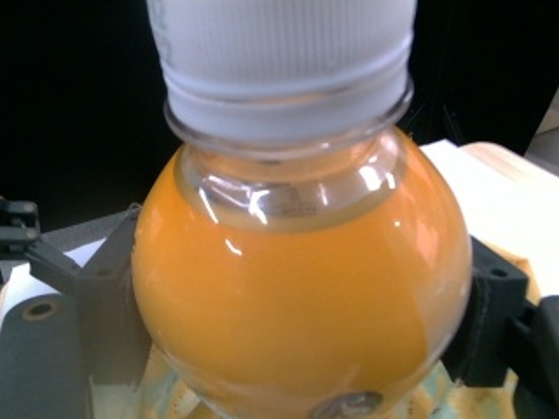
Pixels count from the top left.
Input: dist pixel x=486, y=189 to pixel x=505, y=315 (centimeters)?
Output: 36.5
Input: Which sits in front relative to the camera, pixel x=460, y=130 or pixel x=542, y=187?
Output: pixel x=542, y=187
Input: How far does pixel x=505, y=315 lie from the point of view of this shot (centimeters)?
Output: 7.7
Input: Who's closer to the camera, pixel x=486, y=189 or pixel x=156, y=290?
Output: pixel x=156, y=290
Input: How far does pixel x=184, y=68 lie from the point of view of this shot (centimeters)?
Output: 5.1
